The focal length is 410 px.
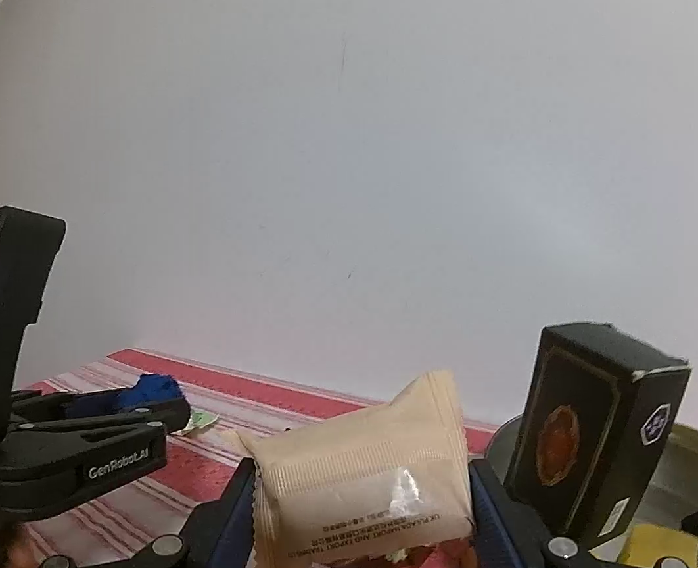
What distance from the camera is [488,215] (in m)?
0.389

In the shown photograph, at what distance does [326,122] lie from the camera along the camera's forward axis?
429 millimetres

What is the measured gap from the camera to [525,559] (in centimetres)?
6.1

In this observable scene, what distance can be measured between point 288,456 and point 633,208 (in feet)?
1.291

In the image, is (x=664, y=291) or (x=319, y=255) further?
(x=319, y=255)

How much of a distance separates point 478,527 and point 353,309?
0.371m

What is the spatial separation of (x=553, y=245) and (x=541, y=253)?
15 mm

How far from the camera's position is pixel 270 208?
471 millimetres

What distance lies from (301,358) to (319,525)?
398 millimetres

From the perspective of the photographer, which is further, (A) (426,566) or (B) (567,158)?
(B) (567,158)

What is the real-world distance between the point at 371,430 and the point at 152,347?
1.834 ft

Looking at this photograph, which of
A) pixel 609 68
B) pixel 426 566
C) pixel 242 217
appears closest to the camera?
pixel 426 566

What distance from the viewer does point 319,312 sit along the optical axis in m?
0.470

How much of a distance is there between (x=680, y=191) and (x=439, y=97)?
264mm

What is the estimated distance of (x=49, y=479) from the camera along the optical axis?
0.317 ft

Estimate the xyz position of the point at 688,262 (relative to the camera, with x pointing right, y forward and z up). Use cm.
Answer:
(34.3, 31.2, 4.2)

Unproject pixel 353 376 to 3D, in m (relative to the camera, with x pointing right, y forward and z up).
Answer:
(0.005, 0.465, -0.106)

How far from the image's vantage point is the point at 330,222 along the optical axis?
0.448 m

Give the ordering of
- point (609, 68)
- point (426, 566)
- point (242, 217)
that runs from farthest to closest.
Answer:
point (242, 217)
point (609, 68)
point (426, 566)

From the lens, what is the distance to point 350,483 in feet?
0.315

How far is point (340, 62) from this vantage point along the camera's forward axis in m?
0.410

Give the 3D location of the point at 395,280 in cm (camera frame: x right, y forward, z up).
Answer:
(5.0, 43.4, 0.5)

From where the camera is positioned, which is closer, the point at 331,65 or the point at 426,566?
the point at 426,566
